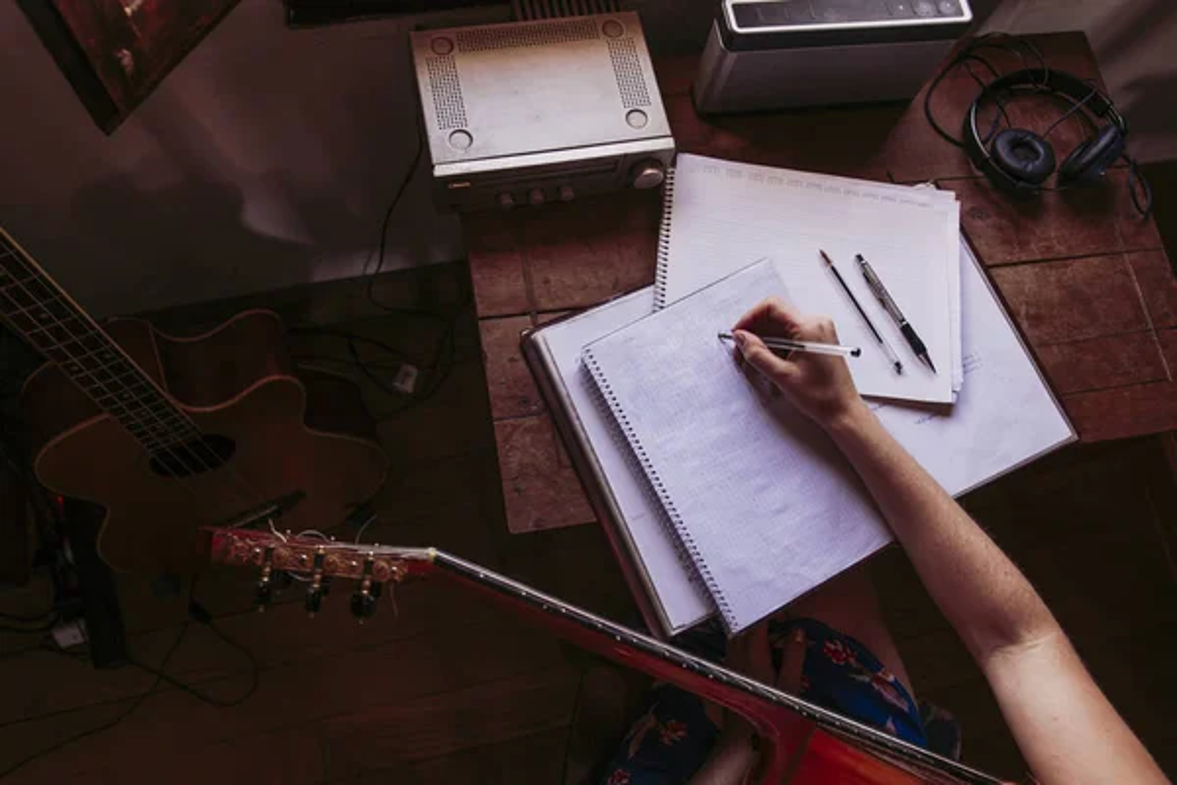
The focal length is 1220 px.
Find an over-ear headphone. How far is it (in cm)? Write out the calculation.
Pixel: (1032, 148)
Edges: (964, 144), (1126, 126)
Span in the image = √((1126 − 964)² + (144 − 126)²) = 163 px
Actual span ≈ 17.3 cm
Distance from the camera = focal length × actual span ÷ span in the image = 1220 × 17.3 ÷ 163 = 129.5 cm
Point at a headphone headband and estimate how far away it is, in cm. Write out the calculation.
Pixel: (1034, 85)
Edges: (964, 144), (1095, 87)
Span in the image = √((1095 − 964)² + (144 − 87)²) = 143 px
Actual span ≈ 15.8 cm
Distance from the camera = focal length × actual span ÷ span in the image = 1220 × 15.8 ÷ 143 = 134.8 cm
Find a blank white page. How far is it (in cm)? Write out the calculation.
Pixel: (734, 456)
Edges: (652, 314), (809, 589)
Span in the image = √((809 − 652)² + (589 − 314)²) = 317 px
Actual span ≈ 29.8 cm
Distance from the camera = focal length × actual span ÷ span in the image = 1220 × 29.8 ÷ 317 = 114.7 cm
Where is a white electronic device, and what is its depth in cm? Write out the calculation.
Pixel: (540, 110)
Edges: (422, 110), (664, 110)
Span in the image = 664 − 422 = 242 px
Actual span ≈ 23.6 cm
Distance from the camera = focal length × actual span ÷ span in the image = 1220 × 23.6 ÷ 242 = 119.0 cm
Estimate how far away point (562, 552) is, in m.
1.77
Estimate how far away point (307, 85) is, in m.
1.37
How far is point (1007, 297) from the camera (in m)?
1.26
